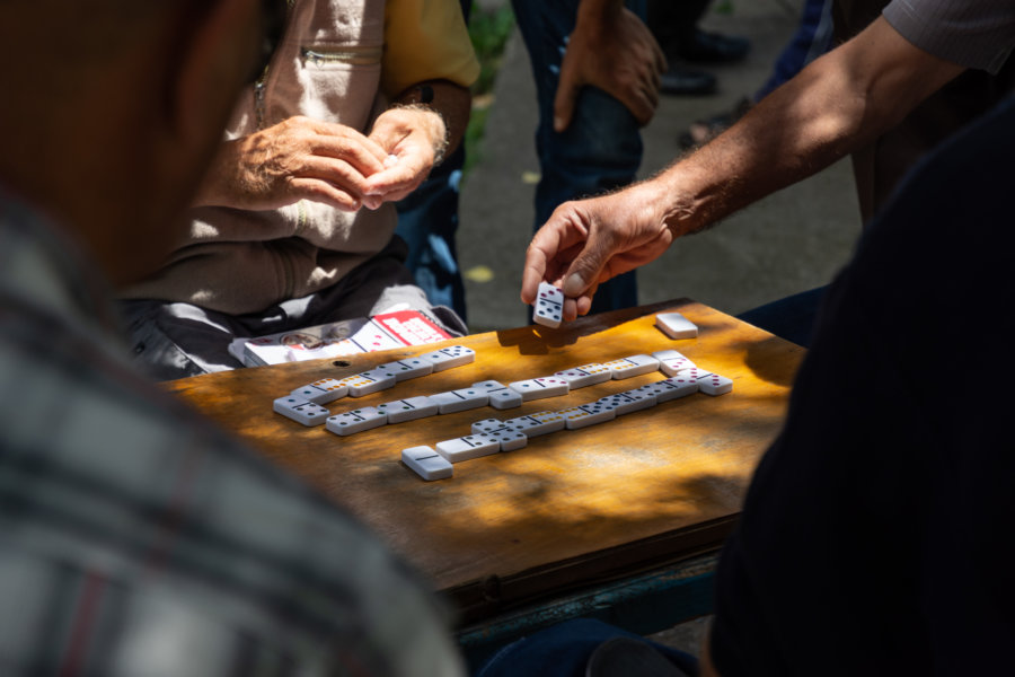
Give me the range from the camera to the single domino on table seen at [468, 447]. Reply in plain English.
Answer:
Estimated at 46.6 inches.
Range to the shoe seen at [713, 125]? Reply in plain English.
Answer:
Somewhere near 116.4 inches.
Could you check if the point at [155, 453] is closer to the camera than 40 inches?
Answer:
Yes.
Measure how much further back the point at [530, 536] is relative to the point at [917, 550]. Reply in plain English.
Answer:
10.3 inches.
Estimate depth: the point at [882, 359]. Reply in plain English.
Answer:
About 32.1 inches from the camera.
The single domino on table seen at [468, 447] and the shoe seen at [713, 125]: distance? Reply in plain English.
Answer:
Just about 74.0 inches.
